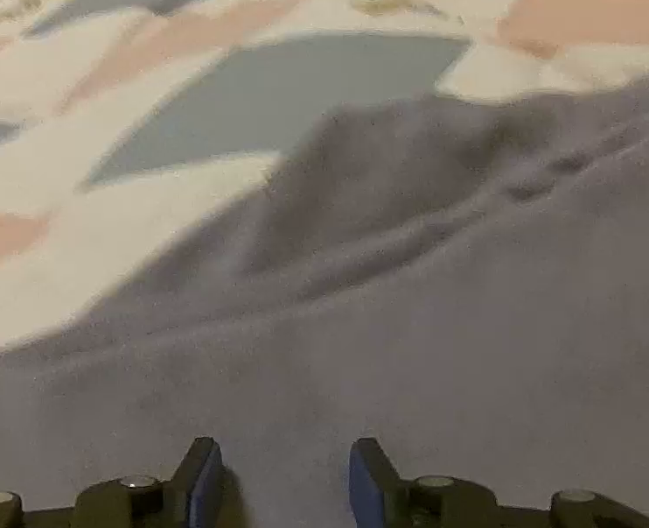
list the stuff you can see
Grey cloth, a patterned fabric and two gripper fingers.
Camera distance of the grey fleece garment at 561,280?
8 inches
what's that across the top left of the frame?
fabric with an angular pattern
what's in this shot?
A wrist camera view of plain grey cloth lying over a cream fabric with grey and peach angular shapes, with two dark gripper fingers at the bottom edge.
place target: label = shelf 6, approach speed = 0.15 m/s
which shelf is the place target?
shelf 6
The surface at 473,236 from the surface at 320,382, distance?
3 inches
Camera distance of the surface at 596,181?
9 inches
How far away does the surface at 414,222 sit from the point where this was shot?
9 inches
